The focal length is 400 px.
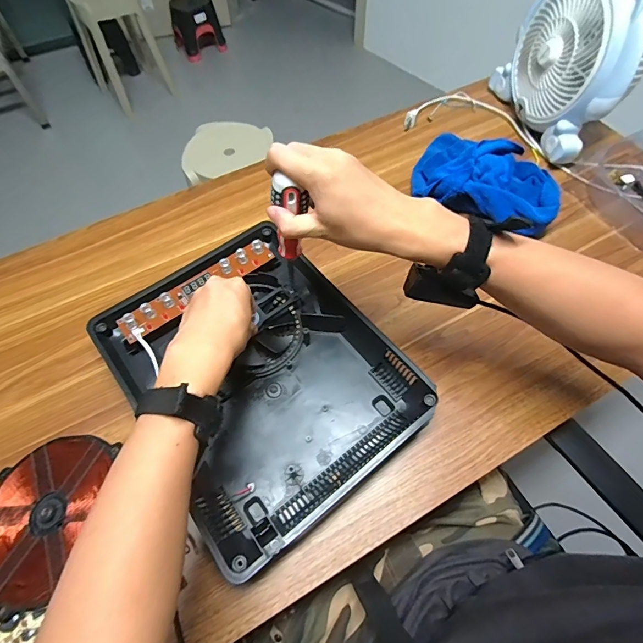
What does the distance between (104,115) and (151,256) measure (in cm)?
185.5

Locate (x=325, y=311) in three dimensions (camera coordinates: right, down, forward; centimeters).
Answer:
(0.5, -1.3, 52.6)

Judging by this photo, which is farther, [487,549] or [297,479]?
[487,549]

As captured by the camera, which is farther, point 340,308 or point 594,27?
point 594,27

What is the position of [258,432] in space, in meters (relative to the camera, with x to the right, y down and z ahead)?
(-0.073, 0.128, 0.457)

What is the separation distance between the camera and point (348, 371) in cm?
48.6

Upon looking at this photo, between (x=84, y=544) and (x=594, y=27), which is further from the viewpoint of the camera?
(x=594, y=27)

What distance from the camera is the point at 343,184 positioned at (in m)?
0.33

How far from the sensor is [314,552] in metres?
0.41

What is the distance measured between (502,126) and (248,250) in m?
0.57

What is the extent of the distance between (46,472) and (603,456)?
692mm

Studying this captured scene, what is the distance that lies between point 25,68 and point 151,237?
2256mm

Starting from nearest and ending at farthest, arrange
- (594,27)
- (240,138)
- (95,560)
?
(95,560) → (594,27) → (240,138)

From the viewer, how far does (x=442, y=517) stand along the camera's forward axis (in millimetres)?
569

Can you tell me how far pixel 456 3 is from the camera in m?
1.69

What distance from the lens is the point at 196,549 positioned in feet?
1.33

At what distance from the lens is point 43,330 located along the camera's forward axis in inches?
21.22

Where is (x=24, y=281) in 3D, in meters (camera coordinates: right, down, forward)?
(-0.435, -0.059, 0.580)

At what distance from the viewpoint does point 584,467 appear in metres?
0.53

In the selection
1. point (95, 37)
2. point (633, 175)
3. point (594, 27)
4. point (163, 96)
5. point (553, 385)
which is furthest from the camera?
point (163, 96)

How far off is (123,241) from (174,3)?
2284 millimetres

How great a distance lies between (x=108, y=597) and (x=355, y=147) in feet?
2.33

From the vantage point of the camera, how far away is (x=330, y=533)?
41.7 centimetres
